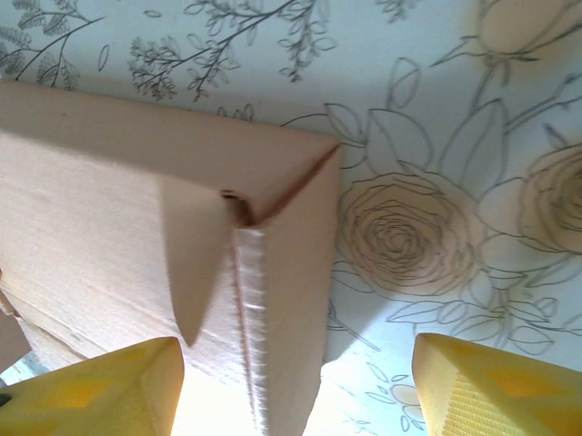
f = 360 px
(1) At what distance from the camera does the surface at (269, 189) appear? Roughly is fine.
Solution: Approximately 63 millimeters
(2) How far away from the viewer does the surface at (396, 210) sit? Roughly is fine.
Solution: Approximately 91 millimeters
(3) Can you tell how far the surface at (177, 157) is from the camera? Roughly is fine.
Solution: Approximately 74 millimeters
